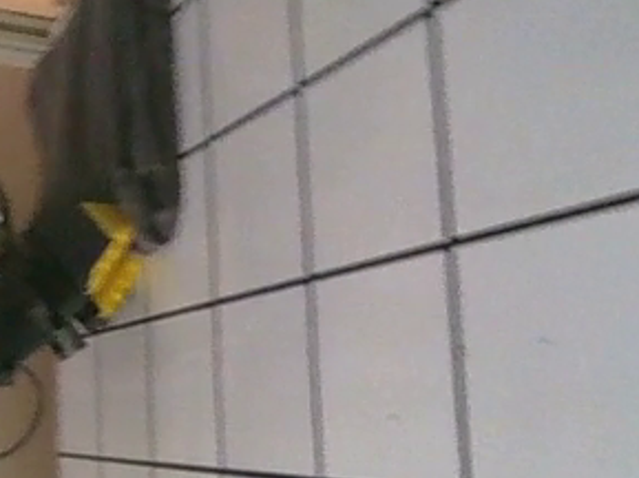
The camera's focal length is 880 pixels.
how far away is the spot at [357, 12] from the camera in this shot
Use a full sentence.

The distance from the camera to the spot at [357, 12] is 42.4cm.

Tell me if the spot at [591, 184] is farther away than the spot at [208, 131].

no

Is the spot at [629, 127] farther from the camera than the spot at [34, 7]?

no

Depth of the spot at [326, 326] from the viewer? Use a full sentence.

The distance between the lens and the spot at [326, 326] is 43.0cm.

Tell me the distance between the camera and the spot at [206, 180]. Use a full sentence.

Looking through the camera, the spot at [206, 180] is about 53.9cm away.

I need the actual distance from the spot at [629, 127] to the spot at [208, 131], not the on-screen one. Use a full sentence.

The direct distance between the spot at [629, 127] and the spot at [208, 131] works out to 29.3cm.

